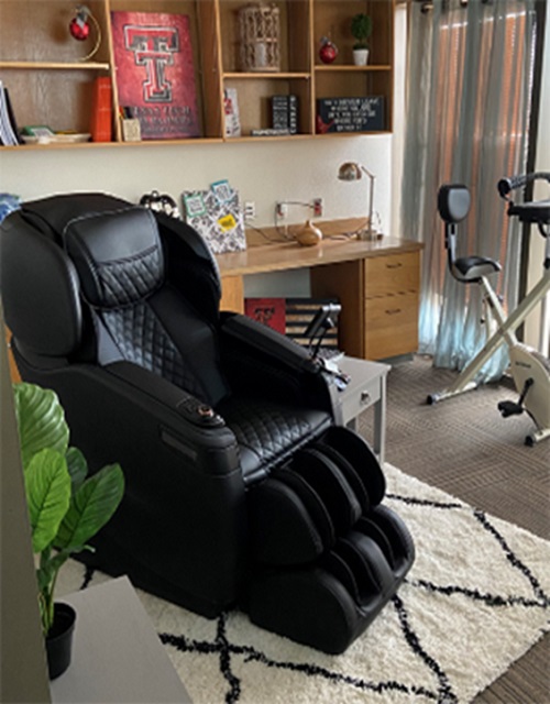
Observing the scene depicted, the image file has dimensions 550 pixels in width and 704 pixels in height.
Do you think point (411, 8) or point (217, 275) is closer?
point (217, 275)

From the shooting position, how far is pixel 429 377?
163 inches

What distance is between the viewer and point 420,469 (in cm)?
307

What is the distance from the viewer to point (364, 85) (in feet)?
14.2

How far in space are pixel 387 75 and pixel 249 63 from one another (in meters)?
0.90

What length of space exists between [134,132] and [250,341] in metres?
1.51

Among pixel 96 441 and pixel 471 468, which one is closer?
pixel 96 441

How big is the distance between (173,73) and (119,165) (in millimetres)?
556

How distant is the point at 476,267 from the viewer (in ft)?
11.5

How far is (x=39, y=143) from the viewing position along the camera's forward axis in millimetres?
3234

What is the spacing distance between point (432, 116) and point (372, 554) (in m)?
2.86

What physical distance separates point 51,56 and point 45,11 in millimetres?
193

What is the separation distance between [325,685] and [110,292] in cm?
137

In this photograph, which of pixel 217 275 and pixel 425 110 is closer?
pixel 217 275

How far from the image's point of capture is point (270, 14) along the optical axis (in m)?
3.72

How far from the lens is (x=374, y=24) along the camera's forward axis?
4125 mm

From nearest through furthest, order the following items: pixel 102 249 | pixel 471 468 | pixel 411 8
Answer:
pixel 102 249, pixel 471 468, pixel 411 8

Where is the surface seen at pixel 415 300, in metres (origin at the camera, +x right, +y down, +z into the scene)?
(0.83, -0.30, 4.20)

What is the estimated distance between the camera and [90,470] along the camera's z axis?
7.34 feet

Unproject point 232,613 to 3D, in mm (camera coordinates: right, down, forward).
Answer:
(-130, 803, 2188)

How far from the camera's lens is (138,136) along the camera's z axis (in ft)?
11.5

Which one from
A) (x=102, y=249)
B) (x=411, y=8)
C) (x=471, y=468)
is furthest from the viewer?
(x=411, y=8)

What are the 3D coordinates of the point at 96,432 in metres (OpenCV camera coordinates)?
(-0.55, 0.25, 2.17)
